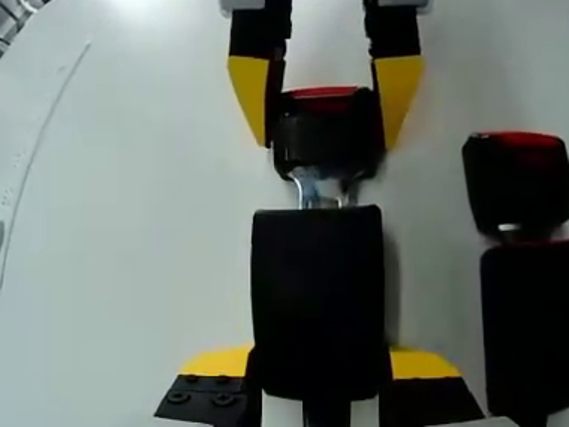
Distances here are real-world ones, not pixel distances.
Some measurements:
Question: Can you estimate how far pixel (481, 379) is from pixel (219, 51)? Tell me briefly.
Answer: From pixel (219, 51) to pixel (481, 379) it is 25.2 cm.

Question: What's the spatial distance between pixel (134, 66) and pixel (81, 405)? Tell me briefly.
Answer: The Euclidean distance from pixel (134, 66) to pixel (81, 405) measures 25.8 cm.

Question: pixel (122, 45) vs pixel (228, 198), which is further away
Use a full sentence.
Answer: Of pixel (122, 45) and pixel (228, 198), the one sitting further away is pixel (122, 45).

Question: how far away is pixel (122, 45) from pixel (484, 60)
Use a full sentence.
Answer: Taking depth into account, pixel (484, 60) and pixel (122, 45) are 31.1 cm apart.

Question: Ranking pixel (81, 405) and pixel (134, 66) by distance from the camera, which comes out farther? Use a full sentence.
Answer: Of pixel (81, 405) and pixel (134, 66), the more distant from the viewpoint is pixel (134, 66).

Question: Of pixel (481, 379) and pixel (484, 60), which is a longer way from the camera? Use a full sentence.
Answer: Of pixel (481, 379) and pixel (484, 60), the one with the larger depth is pixel (484, 60).

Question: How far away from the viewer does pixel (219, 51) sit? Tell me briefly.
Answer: The depth of pixel (219, 51) is 20.5 cm.

